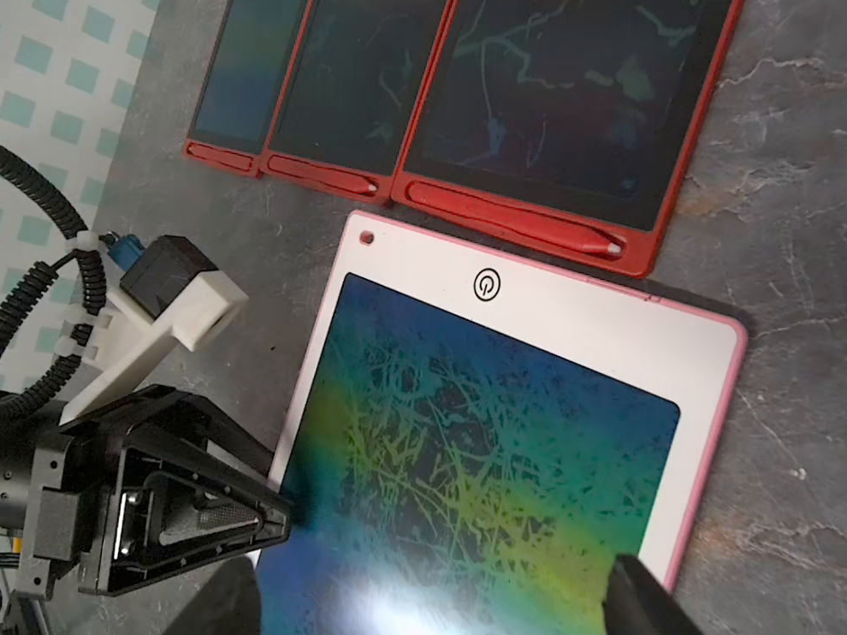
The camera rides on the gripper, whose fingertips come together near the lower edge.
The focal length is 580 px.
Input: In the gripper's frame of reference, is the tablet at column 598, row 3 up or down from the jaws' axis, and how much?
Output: up: 3.0 inches
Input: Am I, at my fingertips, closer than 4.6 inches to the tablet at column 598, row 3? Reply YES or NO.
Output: NO
